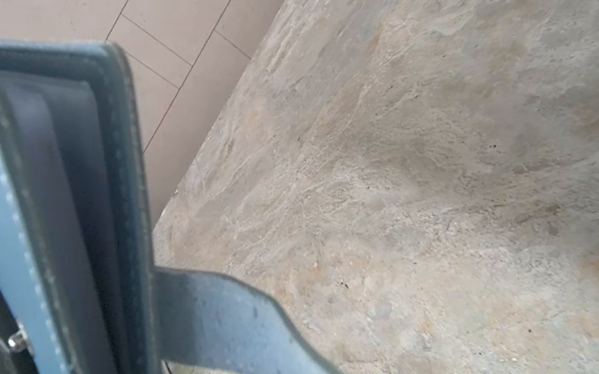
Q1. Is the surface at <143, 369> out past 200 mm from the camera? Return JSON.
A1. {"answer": false}

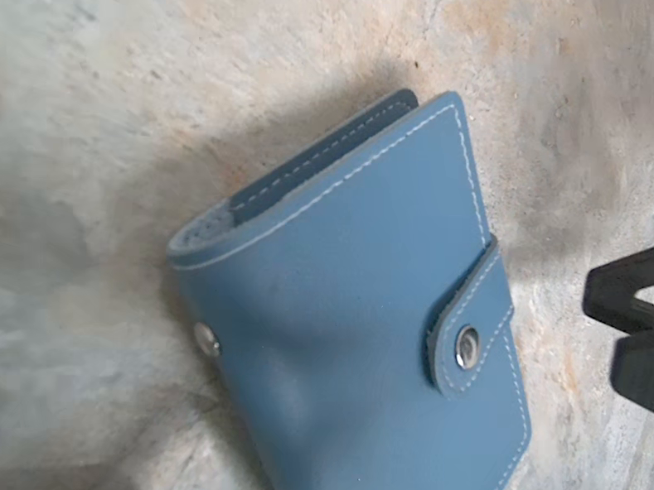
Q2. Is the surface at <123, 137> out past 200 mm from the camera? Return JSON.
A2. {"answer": false}

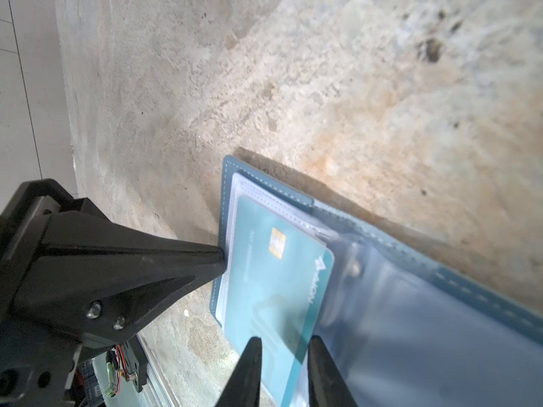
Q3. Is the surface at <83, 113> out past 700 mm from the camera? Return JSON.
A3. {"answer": false}

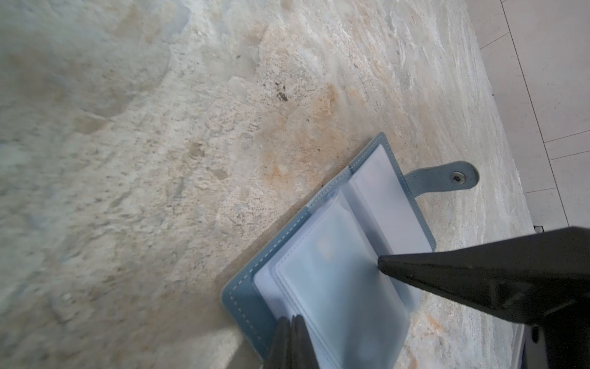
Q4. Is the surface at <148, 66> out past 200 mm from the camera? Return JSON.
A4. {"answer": false}

